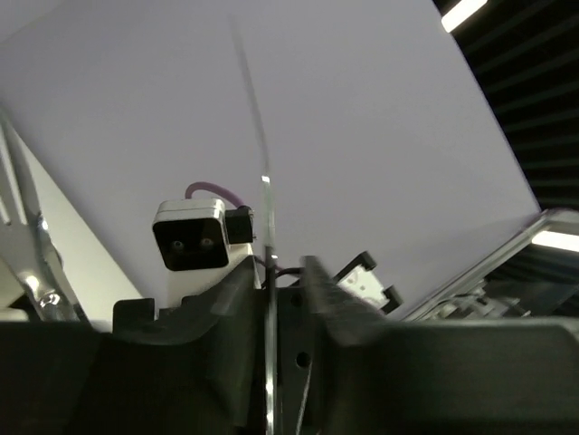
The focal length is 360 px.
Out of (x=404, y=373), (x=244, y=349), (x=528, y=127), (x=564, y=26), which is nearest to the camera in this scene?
(x=404, y=373)

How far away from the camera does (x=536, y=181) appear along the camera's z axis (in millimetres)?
2670

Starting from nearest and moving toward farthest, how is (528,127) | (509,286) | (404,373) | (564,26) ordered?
(404,373) < (509,286) < (564,26) < (528,127)

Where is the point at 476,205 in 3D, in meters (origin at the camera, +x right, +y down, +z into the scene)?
(0.467, -0.044, 0.892)

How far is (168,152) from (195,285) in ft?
2.075

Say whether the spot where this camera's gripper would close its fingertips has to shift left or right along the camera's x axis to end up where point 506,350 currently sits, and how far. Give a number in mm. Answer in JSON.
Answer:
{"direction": "right", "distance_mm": 26}

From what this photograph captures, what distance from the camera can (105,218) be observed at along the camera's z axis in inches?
30.94

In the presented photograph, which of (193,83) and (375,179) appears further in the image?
(375,179)

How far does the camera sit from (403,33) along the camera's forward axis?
822mm

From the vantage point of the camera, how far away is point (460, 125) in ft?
2.825

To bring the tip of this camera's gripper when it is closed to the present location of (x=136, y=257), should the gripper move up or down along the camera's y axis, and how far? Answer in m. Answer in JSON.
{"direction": "down", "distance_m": 0.064}

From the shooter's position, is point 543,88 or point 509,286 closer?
point 509,286

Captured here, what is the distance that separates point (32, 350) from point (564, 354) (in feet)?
0.160

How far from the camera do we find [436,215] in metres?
0.881

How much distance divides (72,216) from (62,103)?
0.247 metres

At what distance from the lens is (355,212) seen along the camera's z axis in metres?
0.854

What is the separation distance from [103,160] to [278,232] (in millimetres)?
420

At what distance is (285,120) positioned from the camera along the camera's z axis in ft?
2.668

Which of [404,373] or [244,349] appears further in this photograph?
[244,349]

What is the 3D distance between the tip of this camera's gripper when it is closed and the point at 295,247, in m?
0.697

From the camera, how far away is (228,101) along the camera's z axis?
796 millimetres

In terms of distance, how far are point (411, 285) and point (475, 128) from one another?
1.382ft

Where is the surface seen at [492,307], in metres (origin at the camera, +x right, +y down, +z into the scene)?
(0.479, 0.203, 0.838)

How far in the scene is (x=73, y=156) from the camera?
76.8 cm

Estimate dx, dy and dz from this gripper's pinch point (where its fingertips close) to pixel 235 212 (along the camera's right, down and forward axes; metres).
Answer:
(-0.031, -0.023, 0.083)

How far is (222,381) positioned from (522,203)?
103.3 centimetres

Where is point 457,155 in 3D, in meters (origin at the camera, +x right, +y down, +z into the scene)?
(0.408, -0.165, 0.869)
